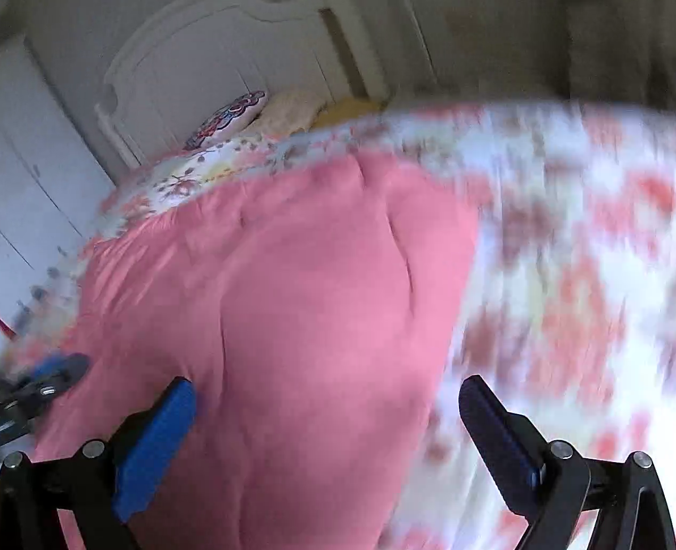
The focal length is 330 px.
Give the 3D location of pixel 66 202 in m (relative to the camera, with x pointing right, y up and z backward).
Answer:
(-1.606, 0.455, -1.431)

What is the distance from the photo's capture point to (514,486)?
6.5 centimetres

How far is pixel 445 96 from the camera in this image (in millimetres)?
858

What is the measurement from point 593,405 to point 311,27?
3.941 feet

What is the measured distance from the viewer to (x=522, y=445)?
0.227 ft

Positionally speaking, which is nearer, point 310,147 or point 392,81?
point 310,147

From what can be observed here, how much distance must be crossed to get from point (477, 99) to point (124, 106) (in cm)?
160.7

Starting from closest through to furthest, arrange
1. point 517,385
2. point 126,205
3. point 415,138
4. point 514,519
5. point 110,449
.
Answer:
point 110,449 → point 514,519 → point 517,385 → point 415,138 → point 126,205

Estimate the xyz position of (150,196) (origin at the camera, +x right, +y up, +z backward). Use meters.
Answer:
(-0.339, 0.146, -0.518)

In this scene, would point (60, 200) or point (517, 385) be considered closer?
point (517, 385)

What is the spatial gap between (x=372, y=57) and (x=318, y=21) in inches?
8.83

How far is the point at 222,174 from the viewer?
0.524 m

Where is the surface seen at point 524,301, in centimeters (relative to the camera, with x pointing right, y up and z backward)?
(12.0, -1.6, -18.8)

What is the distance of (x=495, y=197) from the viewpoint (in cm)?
26.4

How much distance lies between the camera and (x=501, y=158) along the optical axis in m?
0.302

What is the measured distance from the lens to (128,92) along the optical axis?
1.205 m

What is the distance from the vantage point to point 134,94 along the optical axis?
3.964ft

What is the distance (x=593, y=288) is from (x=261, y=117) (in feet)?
3.505

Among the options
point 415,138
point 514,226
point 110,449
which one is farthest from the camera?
point 415,138

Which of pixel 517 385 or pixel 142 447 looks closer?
pixel 142 447

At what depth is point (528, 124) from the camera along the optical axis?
0.333m

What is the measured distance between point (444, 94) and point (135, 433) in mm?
1078

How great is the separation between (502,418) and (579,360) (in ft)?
0.356
